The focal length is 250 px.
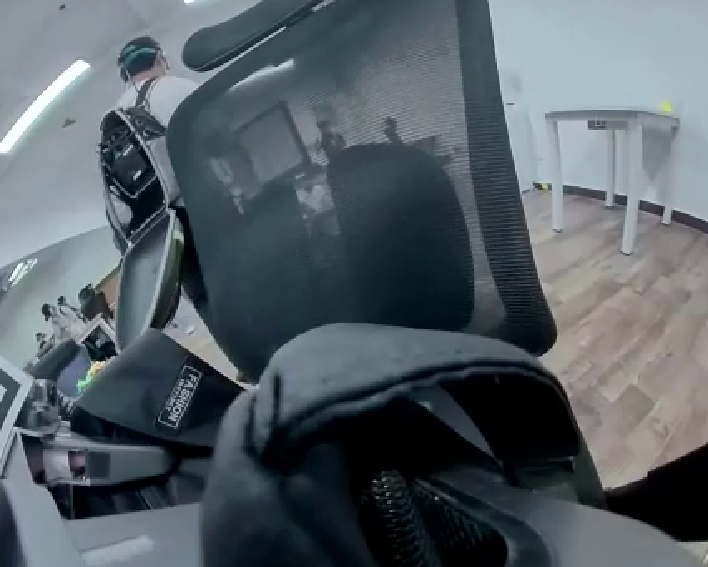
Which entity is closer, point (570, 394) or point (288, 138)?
point (288, 138)

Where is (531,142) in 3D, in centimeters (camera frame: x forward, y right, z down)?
(211.0, 171.0, -152.9)

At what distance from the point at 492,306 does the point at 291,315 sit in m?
0.245

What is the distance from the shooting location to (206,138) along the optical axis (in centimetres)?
36.0

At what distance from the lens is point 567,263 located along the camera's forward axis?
105.2cm

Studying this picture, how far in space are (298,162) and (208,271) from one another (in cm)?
21.0

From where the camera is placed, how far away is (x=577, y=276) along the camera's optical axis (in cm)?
93.9

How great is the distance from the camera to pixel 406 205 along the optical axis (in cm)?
25.7

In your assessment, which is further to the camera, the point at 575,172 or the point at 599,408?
the point at 575,172

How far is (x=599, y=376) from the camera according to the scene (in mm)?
522

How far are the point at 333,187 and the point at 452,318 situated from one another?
0.197m

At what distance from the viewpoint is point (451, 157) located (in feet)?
0.763

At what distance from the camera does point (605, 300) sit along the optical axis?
75.1 cm

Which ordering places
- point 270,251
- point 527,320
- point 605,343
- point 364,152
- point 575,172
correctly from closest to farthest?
point 527,320, point 364,152, point 270,251, point 605,343, point 575,172

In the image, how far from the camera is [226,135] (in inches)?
13.53

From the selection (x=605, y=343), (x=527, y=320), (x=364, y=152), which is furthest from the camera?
(x=605, y=343)

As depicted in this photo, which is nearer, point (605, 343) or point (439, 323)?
point (439, 323)

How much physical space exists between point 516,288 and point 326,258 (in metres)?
0.210

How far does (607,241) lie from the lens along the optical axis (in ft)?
3.516

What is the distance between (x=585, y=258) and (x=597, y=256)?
0.232 feet

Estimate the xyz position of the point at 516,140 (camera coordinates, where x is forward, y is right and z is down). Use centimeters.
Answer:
(207.7, 150.1, -147.2)

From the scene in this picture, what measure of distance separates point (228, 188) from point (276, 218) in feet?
0.335

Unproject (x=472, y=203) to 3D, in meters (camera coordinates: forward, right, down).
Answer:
(0.228, 0.112, -0.081)
